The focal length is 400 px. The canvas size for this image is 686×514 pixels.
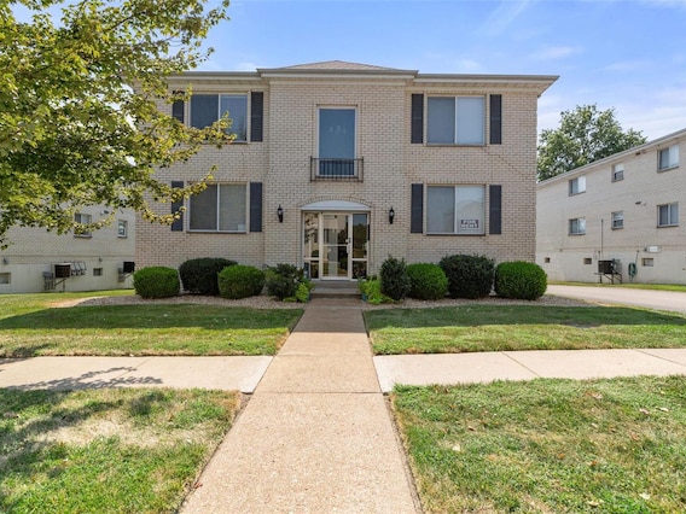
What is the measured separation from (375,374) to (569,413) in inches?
75.1

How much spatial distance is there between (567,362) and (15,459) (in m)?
5.37

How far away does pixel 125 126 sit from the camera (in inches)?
185

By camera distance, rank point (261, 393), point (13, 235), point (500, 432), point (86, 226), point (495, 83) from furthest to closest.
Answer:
point (13, 235), point (495, 83), point (86, 226), point (261, 393), point (500, 432)

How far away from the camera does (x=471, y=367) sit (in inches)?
184

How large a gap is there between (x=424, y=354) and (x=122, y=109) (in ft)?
16.0

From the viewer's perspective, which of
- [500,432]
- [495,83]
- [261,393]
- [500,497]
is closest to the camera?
[500,497]

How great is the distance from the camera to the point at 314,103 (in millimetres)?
11626

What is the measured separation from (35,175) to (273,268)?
22.5ft

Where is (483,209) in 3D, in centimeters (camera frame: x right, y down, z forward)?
(427, -145, 1199)

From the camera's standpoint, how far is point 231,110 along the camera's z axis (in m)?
11.9

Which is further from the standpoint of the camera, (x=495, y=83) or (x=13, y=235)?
(x=13, y=235)

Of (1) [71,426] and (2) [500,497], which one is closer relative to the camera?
(2) [500,497]

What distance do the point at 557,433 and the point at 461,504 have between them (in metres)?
1.26

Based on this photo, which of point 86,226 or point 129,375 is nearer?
point 129,375

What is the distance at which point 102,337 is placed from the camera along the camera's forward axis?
242 inches

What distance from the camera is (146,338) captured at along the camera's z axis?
19.8 ft

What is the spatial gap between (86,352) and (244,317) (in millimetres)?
2892

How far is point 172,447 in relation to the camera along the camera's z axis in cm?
277

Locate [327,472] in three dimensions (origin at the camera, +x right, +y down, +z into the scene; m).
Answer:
(-0.09, 1.37, 2.52)

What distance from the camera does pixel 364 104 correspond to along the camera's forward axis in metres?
11.6

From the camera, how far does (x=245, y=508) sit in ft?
7.10

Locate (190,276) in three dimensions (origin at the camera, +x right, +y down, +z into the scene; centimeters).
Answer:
(-418, 54, 1087)
